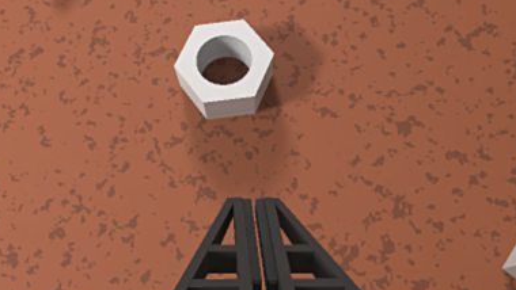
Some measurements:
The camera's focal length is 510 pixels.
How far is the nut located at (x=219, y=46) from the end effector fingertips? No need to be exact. approx 13cm
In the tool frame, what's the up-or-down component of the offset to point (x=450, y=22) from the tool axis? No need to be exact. Nudge it 2cm up.
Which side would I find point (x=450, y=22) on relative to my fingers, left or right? right
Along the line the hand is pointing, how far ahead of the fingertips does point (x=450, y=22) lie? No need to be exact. About 14cm along the axis.
